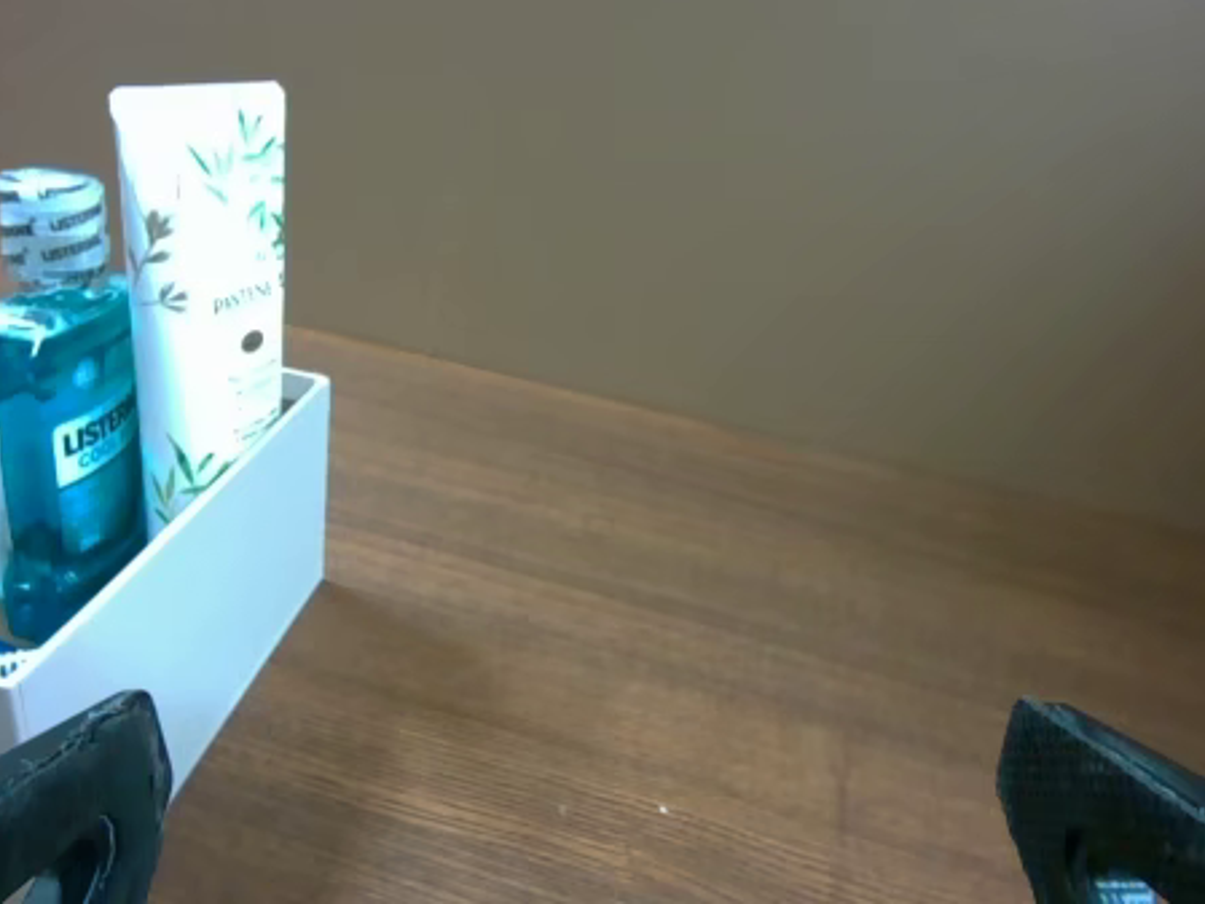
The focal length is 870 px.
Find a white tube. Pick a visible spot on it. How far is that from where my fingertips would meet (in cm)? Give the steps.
Where the fingertips would meet: pixel (604, 737), depth ≈ 9.5 cm
White tube: pixel (199, 135), depth ≈ 27.4 cm
Ahead = object depth − fingertip depth = 27.4 − 9.5 = 17.9 cm
Right of the fingertips ≈ -12.9 cm
Down from the fingertips ≈ -12.4 cm
Straight-line distance = √(ahead² + right² + down²) = √(17.9² + (-12.9)² + (-12.4)²) = 25.3 cm
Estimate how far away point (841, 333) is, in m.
0.59
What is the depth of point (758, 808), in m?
0.32
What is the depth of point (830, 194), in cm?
55.3
